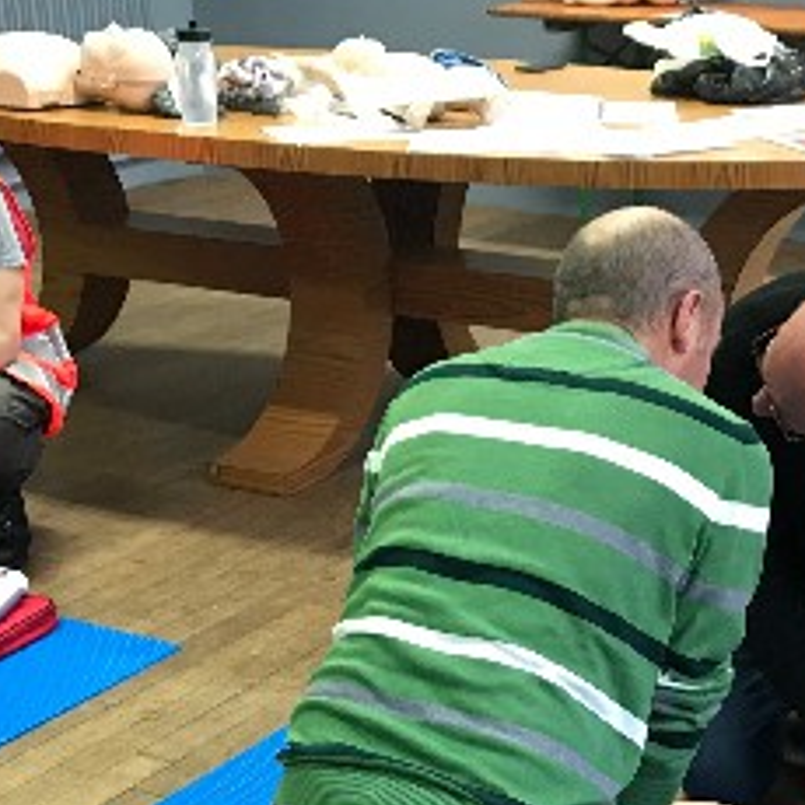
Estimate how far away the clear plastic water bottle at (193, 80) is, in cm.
348.8
